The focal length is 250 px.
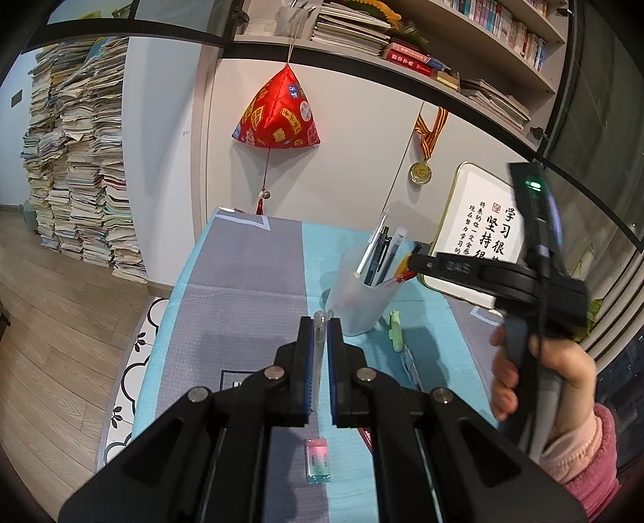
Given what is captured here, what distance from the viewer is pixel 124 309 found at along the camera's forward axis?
721 mm

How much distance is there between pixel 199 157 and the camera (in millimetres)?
553

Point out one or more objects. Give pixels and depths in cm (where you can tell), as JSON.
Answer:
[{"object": "blue-and-grey table mat", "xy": [241, 281], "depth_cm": 32.6}, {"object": "transparent pen", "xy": [319, 350]}, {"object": "blue pen", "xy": [411, 362], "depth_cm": 29.2}, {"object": "frosted pen cup", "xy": [360, 295], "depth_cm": 25.8}, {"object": "pink-and-green eraser", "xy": [318, 460], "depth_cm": 17.9}]

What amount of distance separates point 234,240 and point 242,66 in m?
0.42

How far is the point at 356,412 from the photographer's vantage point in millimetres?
67

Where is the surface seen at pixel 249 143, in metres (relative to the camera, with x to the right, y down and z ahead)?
(-0.169, -0.272, 0.498)

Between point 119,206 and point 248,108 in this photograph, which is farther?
point 119,206

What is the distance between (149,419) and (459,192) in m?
0.53

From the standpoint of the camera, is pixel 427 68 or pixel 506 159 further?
pixel 506 159

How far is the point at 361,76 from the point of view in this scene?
46.4 centimetres

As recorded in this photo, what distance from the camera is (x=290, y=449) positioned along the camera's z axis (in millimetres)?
183

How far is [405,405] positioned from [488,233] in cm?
43.1

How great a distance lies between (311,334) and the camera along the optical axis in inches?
4.39

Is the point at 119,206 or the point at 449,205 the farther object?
the point at 119,206

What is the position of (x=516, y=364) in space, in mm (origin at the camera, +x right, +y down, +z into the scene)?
(131, 69, 119)

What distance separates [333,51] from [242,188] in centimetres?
43.7

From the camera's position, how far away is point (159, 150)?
1.555ft

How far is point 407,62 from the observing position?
0.44 metres
